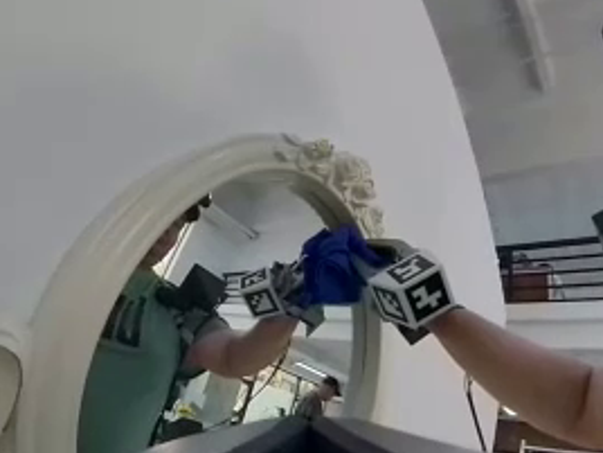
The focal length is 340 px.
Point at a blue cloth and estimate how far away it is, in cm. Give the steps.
Location: (327, 260)
Edge pixels: (342, 228), (342, 305)
Span in the image = 305 - 228 = 77 px
Physical span: about 12.1 cm
Distance = focal length * physical span / span in the image = 340 * 12.1 / 77 = 53.4 cm
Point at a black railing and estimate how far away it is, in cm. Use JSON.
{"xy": [536, 276], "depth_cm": 368.5}
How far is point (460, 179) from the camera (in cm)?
122.5
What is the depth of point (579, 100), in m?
3.88
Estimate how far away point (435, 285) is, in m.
0.39
